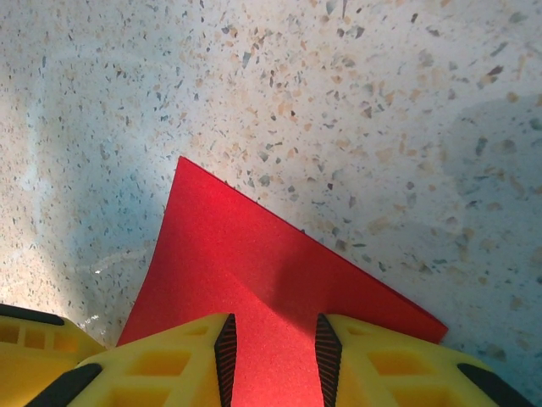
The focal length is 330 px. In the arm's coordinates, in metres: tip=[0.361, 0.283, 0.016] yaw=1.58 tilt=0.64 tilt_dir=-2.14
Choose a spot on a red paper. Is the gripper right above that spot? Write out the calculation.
Red paper: at (229, 256)
Going straight down, the gripper lands at: (289, 320)
Gap right in the picture ≈ -0.023 m
Gap up in the picture ≈ 0.016 m
Picture right, in the arm's axes = (cos(yaw), sin(yaw)) = (cos(1.58), sin(1.58)) = (-0.009, 1.000)
Picture up, in the arm's axes = (-sin(yaw), cos(yaw)) = (-1.000, -0.009)
Move = gap right · picture right + gap up · picture up = -0.023 · (-0.009, 1.000) + 0.016 · (-1.000, -0.009) = (-0.016, -0.023) m
New position = tip + move = (0.361, 0.283) + (-0.016, -0.023) = (0.345, 0.260) m
Length of the move = √((-0.016)² + (-0.023)²) = 0.028 m
Lined up (within 0.02 m)? 0.028 ≥ 0.02, so no
